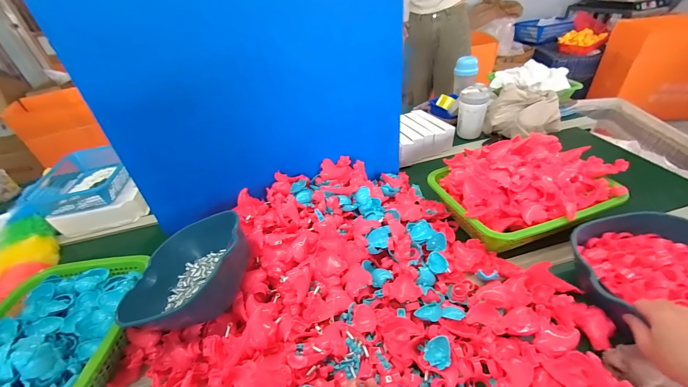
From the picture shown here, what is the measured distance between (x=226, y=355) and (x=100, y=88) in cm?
51.9

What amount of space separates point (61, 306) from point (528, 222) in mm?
890

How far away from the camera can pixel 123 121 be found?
576 millimetres

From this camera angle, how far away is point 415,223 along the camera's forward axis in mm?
623

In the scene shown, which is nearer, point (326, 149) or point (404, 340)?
point (404, 340)

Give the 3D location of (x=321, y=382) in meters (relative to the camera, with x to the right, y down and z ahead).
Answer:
(-0.034, 0.284, 0.445)

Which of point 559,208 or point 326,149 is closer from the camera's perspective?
point 559,208

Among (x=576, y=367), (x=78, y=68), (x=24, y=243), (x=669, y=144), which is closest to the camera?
(x=576, y=367)

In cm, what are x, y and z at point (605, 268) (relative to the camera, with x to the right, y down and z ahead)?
(45.1, 13.0, 51.0)

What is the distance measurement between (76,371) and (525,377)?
2.115 ft

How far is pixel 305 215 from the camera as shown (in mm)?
672

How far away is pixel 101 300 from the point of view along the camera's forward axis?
1.735 ft

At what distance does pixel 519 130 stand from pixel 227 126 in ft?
2.663

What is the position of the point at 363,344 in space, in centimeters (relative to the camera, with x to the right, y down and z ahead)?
(3.1, 24.3, 47.5)

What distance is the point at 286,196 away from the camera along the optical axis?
26.24 inches

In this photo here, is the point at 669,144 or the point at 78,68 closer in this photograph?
the point at 78,68

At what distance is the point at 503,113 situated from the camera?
0.943 m

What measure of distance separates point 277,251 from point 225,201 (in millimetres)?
244

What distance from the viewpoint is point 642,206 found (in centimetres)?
78.7

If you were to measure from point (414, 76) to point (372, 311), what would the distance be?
1.585 meters

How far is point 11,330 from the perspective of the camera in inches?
19.47

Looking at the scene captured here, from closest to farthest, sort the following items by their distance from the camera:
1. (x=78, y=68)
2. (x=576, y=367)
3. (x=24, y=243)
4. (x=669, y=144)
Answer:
(x=576, y=367), (x=78, y=68), (x=24, y=243), (x=669, y=144)

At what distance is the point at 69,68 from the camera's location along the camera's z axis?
50.2 cm
